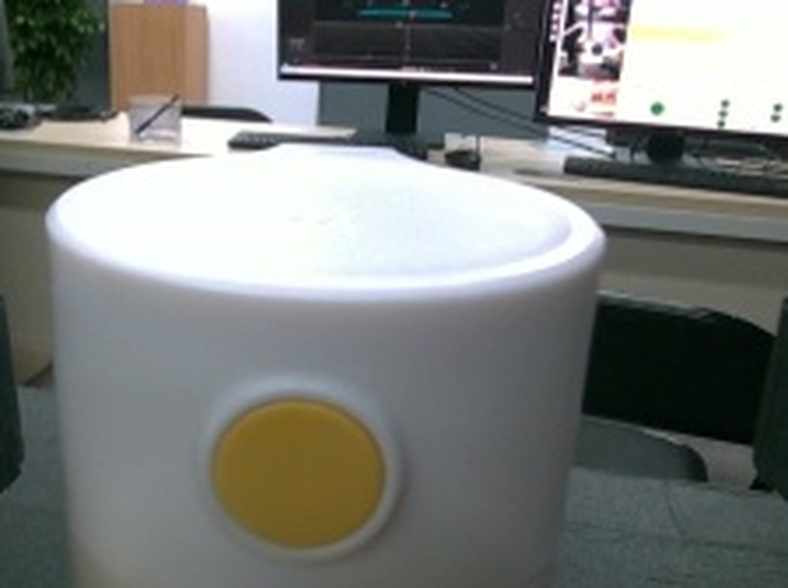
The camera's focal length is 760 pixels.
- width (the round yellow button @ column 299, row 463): 1.4 cm
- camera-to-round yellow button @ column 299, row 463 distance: 6.2 cm
